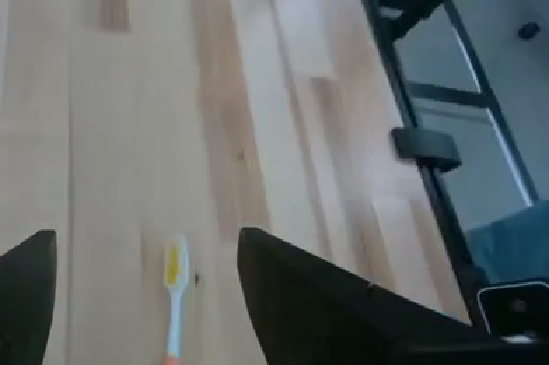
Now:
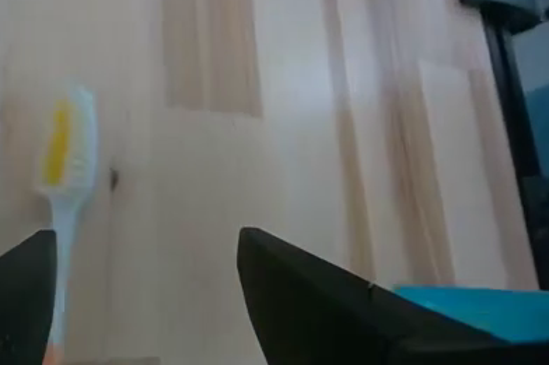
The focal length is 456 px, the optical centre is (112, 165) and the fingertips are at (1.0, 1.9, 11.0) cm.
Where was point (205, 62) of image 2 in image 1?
[238, 213]
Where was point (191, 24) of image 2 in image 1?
[229, 194]
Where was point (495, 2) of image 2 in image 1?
[425, 156]
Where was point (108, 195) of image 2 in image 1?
[194, 287]
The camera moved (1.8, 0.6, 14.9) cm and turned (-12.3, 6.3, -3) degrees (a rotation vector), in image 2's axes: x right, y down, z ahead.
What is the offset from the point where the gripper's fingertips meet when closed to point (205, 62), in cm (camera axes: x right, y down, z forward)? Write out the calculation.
Match in image 1: (238, 213)
Lens distortion: small
Without the rotation = (238, 213) rotated by (12.3, -6.3, 3) degrees = (185, 120)
Shift in y = 120 - 62 = 58 px
Pixels from centre = 120 - 165 = -45 px
Depth = (focal length × move down - pixels from centre × move ahead) / shift = (456 × 0.6 - (-45) × 14.9) / 58 = (273.6 - (-670.5)) / 58 = 944.1 / 58 = 16.3 cm
Right of the camera = (x - centre x) × depth / focal length = (205 - 112) × 16.3 / 456 = 3.3 cm
Down from the camera = (y - centre y) × depth / focal length = (62 - 165) × 16.3 / 456 = -3.7 cm
Offset = (right, down, depth) - fingertips = (3.3, -3.7, 16.3) - (1.0, 1.9, 11.0) = (2.3, -5.6, 5.3) cm
Between the fingers? no
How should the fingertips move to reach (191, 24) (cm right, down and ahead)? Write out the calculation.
Match in image 1: (229, 194)
Lens distortion: small
Without the rotation = (229, 194) rotated by (12.3, -6.3, 3) degrees = (178, 101)
Shift in y = 101 - 24 = 77 px
Pixels from centre = 101 - 165 = -64 px
Depth = (focal length × move down - pixels from centre × move ahead) / shift = (456 × 0.6 - (-64) × 14.9) / 77 = (273.6 - (-953.6)) / 77 = 1227.2 / 77 = 15.9 cm
Right of the camera = (x - centre x) × depth / focal length = (191 - 112) × 15.9 / 456 = 2.8 cm
Down from the camera = (y - centre y) × depth / focal length = (24 - 165) × 15.9 / 456 = -4.9 cm
Offset = (right, down, depth) - fingertips = (2.8, -4.9, 15.9) - (1.0, 1.9, 11.0) = (1.8, -6.8, 4.9) cm
Between the fingers? no
